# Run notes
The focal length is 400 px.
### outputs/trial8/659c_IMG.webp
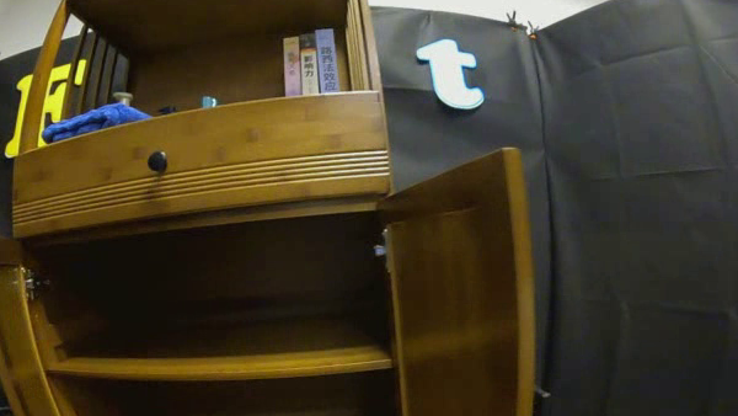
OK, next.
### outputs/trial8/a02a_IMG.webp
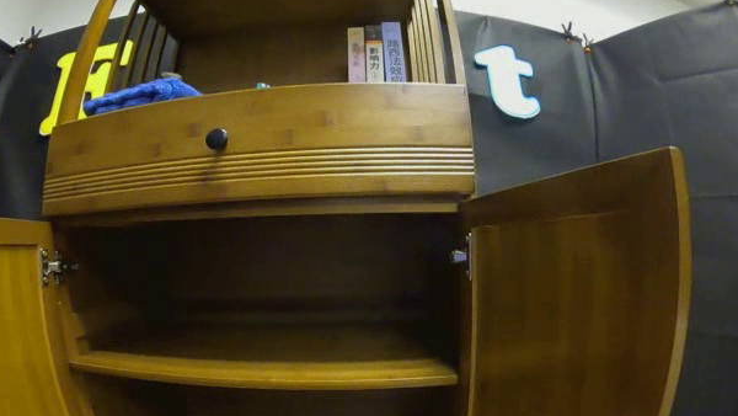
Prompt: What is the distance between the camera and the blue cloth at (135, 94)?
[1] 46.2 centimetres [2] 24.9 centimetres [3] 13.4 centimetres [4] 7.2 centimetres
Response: [1] 46.2 centimetres

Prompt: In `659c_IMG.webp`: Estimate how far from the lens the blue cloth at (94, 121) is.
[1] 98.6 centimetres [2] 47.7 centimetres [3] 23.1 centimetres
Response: [2] 47.7 centimetres

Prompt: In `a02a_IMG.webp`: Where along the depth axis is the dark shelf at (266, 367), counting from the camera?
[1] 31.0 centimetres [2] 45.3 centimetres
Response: [2] 45.3 centimetres

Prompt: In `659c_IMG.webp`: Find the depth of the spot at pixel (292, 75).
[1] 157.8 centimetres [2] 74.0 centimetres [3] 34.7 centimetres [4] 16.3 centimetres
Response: [2] 74.0 centimetres

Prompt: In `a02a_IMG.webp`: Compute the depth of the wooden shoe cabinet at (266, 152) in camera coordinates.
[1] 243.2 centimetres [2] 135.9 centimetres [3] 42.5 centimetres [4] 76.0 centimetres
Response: [3] 42.5 centimetres

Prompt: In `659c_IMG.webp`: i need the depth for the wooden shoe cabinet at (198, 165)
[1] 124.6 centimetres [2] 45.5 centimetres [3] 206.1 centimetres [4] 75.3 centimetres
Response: [2] 45.5 centimetres

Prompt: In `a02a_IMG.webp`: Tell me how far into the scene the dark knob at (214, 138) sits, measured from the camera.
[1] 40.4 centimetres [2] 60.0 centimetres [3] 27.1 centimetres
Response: [1] 40.4 centimetres

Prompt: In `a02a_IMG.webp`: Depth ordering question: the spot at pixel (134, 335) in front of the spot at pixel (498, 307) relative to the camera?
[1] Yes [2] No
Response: [2] No

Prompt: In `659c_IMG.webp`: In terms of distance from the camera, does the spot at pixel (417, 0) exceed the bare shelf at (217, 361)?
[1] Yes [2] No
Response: [1] Yes

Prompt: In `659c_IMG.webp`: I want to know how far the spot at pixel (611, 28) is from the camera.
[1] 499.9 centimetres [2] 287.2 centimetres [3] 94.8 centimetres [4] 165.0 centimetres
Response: [3] 94.8 centimetres

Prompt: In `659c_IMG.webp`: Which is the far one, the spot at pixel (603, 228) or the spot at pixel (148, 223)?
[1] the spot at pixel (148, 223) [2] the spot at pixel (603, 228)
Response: [2] the spot at pixel (603, 228)

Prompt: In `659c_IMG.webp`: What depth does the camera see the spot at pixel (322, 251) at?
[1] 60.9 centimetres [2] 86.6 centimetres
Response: [2] 86.6 centimetres

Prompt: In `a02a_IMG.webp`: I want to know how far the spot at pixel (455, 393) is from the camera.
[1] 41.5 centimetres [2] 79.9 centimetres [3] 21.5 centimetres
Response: [1] 41.5 centimetres

